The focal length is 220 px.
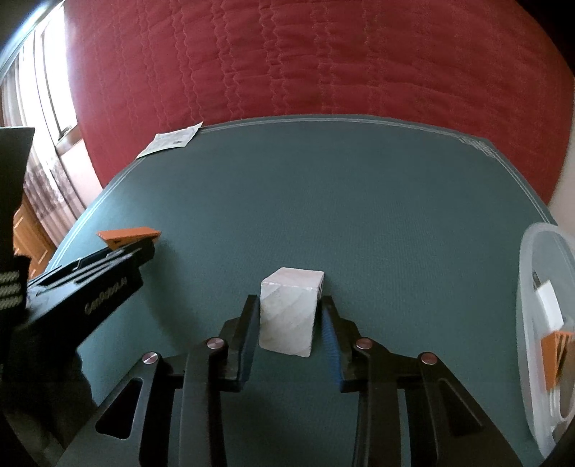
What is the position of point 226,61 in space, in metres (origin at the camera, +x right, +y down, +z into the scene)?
(-0.129, -0.379, 0.326)

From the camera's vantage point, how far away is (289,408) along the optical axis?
3.62 inches

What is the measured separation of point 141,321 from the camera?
13.2 centimetres

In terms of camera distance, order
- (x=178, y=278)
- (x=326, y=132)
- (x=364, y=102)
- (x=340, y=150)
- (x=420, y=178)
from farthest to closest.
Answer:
(x=364, y=102) > (x=326, y=132) > (x=340, y=150) > (x=420, y=178) > (x=178, y=278)

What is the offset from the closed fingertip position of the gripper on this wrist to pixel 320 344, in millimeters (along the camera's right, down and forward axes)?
(17, 20, -14)

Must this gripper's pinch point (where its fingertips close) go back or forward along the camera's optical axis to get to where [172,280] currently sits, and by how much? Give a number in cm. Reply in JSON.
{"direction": "forward", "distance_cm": 2.7}

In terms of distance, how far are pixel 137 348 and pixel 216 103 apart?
47.7 cm

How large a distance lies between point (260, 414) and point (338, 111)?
478mm

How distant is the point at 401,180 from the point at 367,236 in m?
0.096

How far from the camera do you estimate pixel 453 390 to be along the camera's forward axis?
0.047 metres

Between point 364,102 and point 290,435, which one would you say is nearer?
point 290,435

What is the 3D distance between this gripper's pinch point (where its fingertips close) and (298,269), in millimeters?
25

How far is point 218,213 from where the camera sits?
0.666 ft

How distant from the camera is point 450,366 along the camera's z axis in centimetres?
9.0

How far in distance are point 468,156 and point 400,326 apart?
1.030 ft

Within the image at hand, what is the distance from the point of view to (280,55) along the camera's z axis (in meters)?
0.314

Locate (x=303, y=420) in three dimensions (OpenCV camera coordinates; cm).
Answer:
(0.8, 8.9, 8.7)

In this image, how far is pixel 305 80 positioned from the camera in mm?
348

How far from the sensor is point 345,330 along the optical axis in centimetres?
8.9

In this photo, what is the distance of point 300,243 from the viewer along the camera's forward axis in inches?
6.60

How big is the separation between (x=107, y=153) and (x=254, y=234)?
718 millimetres

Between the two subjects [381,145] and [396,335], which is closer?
[396,335]

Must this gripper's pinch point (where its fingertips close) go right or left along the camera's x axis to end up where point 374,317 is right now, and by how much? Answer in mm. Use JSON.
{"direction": "right", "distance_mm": 50}

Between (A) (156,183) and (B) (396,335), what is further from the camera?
(A) (156,183)

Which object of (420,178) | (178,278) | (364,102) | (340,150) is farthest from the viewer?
(364,102)

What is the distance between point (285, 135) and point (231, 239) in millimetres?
214

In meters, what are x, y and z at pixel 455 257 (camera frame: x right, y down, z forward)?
(0.132, 0.009, 0.140)
